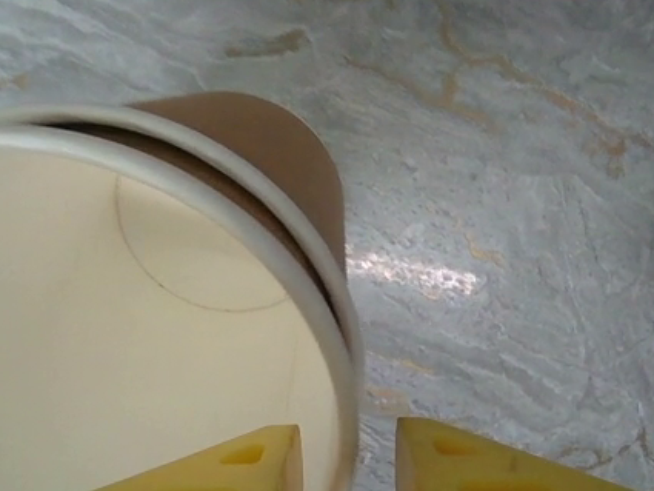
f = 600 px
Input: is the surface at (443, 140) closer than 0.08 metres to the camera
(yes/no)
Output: No
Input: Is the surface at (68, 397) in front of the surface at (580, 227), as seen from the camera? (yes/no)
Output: Yes
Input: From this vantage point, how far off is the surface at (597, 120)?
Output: 0.17 metres
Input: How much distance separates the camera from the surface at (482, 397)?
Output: 0.21 metres
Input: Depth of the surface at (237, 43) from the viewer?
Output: 0.17 metres
